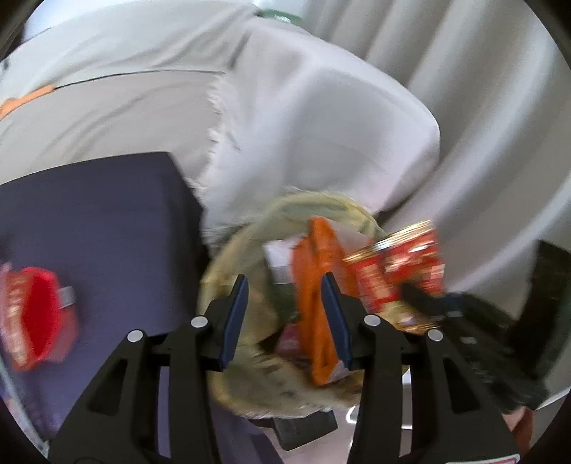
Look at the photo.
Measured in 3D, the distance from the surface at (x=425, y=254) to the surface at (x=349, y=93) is 187 millimetres.
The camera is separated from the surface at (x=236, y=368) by 128 millimetres.
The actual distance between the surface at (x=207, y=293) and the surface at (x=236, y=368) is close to 62 millimetres.
